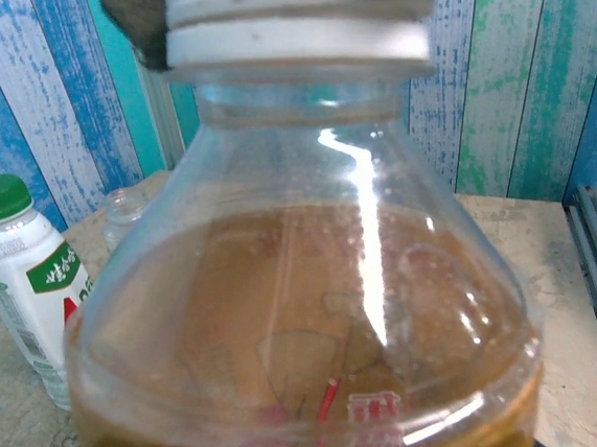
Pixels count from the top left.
Which way should the camera pan to push the bottle near [37, 282] further from the centre of the view, left or right?
[1] left [2] right

2

If this photo were flipped top to bottom, which half would the bottle near [37, 282] appear in, left or right?
[1] left [2] right

1

